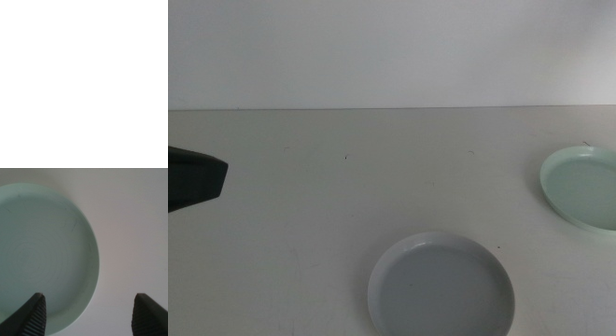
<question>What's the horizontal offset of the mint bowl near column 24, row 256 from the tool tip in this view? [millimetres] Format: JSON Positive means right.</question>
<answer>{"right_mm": -77}</answer>
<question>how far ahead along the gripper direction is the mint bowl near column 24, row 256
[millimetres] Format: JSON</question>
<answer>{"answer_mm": 159}</answer>
